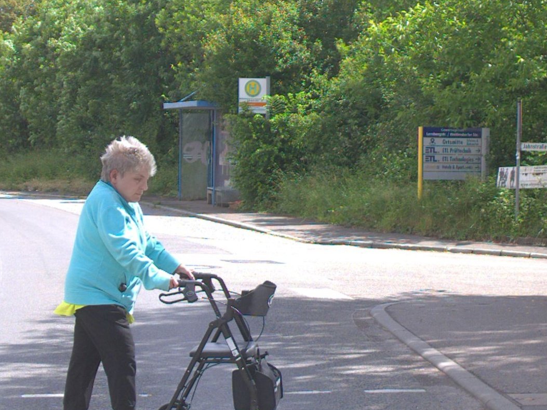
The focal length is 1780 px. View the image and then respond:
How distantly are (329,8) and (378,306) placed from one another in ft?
98.9

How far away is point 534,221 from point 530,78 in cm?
344

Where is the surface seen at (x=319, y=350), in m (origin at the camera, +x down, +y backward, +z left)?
(1.08, -13.43, -0.35)

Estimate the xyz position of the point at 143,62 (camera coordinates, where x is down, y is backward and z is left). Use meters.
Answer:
(-4.98, -62.10, 4.56)

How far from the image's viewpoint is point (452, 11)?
119ft

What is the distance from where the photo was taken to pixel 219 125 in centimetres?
5247

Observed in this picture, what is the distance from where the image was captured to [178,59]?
60978 millimetres

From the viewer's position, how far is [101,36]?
63.9 meters

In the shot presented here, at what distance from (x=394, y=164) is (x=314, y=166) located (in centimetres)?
391

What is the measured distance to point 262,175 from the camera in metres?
45.6

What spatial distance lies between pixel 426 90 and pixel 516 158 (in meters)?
3.04

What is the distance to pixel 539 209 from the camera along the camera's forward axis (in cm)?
3379

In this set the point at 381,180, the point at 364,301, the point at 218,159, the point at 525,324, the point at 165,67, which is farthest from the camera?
the point at 165,67

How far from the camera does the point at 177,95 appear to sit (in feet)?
202

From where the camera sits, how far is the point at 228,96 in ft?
153

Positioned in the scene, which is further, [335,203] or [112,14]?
[112,14]

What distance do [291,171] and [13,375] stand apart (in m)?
33.0

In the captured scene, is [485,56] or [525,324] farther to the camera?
[485,56]

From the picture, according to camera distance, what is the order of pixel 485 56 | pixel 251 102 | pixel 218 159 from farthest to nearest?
pixel 218 159 > pixel 251 102 > pixel 485 56

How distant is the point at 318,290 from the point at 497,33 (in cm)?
1755

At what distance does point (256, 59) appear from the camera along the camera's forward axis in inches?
1815

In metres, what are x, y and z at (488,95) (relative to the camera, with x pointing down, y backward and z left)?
(-2.17, -35.71, -4.29)

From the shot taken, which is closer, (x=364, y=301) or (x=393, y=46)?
(x=364, y=301)
